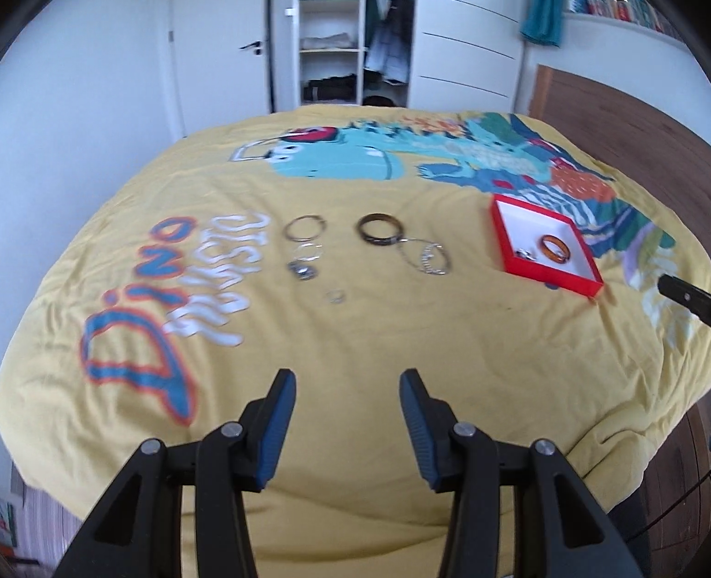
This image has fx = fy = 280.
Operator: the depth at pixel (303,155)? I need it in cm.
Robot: About 68.7 cm.
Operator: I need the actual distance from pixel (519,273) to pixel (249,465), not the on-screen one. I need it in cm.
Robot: About 44.6 cm.
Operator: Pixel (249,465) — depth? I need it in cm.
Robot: About 6.2 cm.
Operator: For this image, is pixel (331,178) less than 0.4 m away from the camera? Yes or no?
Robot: No.
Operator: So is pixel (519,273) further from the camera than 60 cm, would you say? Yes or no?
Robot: No.
